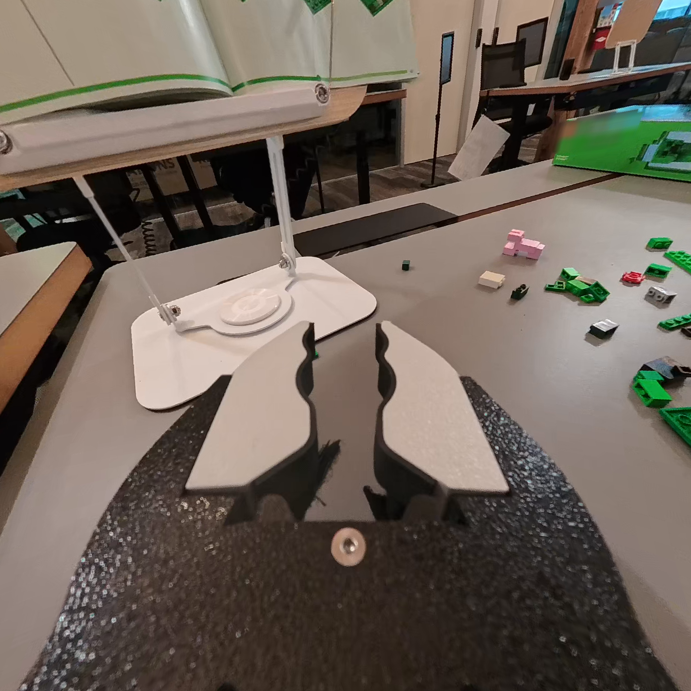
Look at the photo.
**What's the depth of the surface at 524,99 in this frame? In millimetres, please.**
Close to 2085 mm.

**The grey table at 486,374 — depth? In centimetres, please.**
Maybe 21.4 cm.

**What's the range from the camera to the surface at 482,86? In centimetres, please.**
The camera is 260.6 cm from the surface at 482,86.

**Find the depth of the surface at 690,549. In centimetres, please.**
Roughly 12.9 cm.

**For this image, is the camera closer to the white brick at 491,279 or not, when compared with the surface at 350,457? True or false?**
False.

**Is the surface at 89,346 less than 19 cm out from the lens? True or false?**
False.

